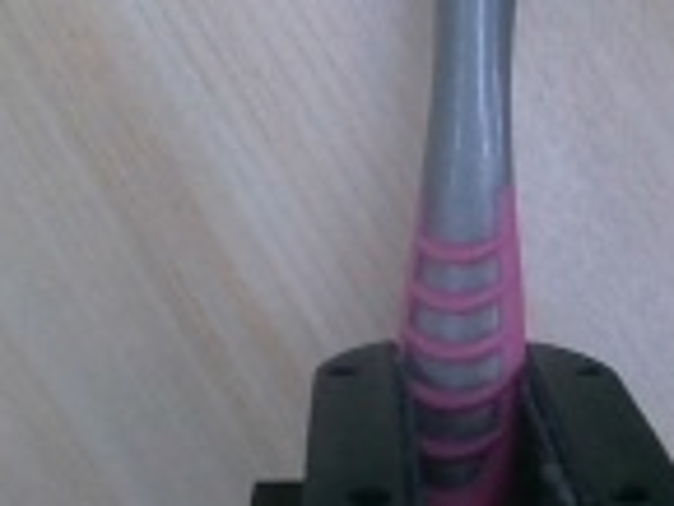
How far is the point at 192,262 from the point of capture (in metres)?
0.128

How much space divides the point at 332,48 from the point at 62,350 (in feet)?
0.166

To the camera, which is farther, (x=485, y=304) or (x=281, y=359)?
(x=281, y=359)

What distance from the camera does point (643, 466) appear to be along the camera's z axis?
0.079 m

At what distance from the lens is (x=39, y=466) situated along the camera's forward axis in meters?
0.127

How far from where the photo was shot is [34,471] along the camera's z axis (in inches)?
4.99

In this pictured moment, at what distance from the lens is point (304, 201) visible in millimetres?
128

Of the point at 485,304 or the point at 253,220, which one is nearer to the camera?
the point at 485,304

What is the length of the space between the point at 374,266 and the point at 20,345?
0.046 m

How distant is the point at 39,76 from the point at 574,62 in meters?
0.067

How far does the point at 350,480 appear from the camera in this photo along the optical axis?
7.9 cm

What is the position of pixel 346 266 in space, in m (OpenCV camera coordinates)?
(0.001, 0.002, 0.128)

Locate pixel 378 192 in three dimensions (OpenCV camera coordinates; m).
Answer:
(0.005, -0.007, 0.128)

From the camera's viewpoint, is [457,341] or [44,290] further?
[44,290]

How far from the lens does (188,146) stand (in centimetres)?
12.9

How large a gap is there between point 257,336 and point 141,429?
0.019m

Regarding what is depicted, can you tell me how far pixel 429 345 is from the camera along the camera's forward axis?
9.3 cm

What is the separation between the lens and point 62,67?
0.130 m

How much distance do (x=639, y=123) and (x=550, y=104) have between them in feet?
0.037

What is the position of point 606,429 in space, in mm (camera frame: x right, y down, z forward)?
(23, 15, 85)
